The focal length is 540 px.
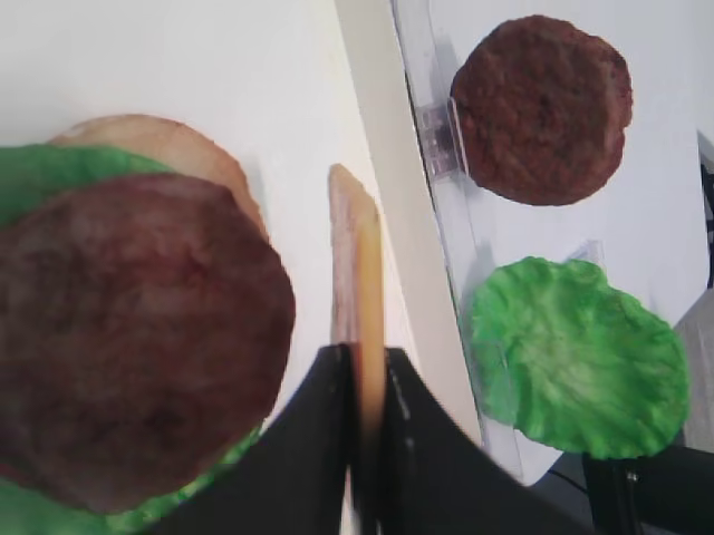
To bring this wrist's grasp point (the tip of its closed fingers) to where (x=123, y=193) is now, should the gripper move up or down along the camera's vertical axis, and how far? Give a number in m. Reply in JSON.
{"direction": "up", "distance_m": 0.041}

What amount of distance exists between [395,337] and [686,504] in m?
0.295

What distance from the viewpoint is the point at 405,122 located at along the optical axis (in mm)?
246

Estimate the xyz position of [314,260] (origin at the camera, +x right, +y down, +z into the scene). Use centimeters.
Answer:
(-1.9, 0.8, 23.8)

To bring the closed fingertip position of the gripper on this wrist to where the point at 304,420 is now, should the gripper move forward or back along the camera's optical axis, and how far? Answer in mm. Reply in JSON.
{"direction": "back", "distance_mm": 36}

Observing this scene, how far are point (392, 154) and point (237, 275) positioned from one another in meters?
0.114

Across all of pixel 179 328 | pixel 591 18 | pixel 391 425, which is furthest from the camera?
pixel 591 18

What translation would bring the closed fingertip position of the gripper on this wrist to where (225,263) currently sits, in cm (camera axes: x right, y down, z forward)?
(-4.1, -2.2, 4.3)

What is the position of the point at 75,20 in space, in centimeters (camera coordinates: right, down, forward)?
(-9.1, -7.1, 17.7)

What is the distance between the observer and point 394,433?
8.4 cm

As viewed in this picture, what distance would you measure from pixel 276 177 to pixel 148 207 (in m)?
0.078

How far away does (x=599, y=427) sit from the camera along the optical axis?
295 mm

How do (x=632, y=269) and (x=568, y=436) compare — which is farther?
(x=632, y=269)

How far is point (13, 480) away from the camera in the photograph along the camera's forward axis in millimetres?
140

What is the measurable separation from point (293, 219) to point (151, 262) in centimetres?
8.6

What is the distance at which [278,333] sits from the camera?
17.4 centimetres

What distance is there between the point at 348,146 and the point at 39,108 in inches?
4.84

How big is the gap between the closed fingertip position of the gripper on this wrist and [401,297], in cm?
15.5

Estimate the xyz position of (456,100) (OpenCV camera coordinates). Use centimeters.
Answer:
(5.0, -7.2, 27.9)

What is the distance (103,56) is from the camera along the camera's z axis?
0.183m

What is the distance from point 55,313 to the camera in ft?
0.447

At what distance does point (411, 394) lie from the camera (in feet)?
0.308

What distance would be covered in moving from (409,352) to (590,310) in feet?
0.304

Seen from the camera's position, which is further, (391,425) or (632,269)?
(632,269)

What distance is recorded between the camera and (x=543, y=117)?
0.253m

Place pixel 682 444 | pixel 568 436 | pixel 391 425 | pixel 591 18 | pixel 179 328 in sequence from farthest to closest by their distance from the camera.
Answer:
1. pixel 682 444
2. pixel 591 18
3. pixel 568 436
4. pixel 179 328
5. pixel 391 425

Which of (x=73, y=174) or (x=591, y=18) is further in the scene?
(x=591, y=18)
